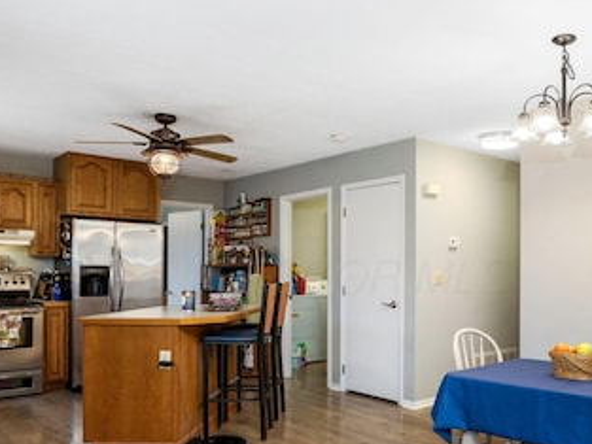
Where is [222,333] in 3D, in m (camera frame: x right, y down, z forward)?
(-0.50, 0.79, 4.08)

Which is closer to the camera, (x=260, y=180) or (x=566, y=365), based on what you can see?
(x=566, y=365)

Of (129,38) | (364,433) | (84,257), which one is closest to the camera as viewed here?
(129,38)

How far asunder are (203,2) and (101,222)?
3997 millimetres

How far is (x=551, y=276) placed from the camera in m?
3.85

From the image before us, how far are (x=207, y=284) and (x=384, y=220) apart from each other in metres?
2.98

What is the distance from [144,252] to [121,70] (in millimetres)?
3024

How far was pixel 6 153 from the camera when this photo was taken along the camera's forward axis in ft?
21.6

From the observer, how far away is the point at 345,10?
2807mm

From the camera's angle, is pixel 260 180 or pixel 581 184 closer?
pixel 581 184

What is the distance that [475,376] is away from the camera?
263cm

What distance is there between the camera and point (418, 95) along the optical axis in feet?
12.9

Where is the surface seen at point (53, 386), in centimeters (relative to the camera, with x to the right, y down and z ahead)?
(-241, 170, 613)

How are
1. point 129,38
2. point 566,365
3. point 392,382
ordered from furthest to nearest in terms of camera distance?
point 392,382 > point 129,38 > point 566,365

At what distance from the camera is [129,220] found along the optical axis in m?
6.63

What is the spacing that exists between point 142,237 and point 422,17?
4496mm

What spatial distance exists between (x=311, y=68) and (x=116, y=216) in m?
3.63

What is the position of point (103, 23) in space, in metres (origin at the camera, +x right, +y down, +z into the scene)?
(-0.93, -0.97, 3.15)

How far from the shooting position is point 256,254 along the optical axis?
6.72 metres

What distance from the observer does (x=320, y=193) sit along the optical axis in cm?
613

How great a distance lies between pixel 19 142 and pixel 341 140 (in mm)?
3093

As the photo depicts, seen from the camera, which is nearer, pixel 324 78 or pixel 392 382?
pixel 324 78

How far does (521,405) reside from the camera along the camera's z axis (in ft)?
7.76
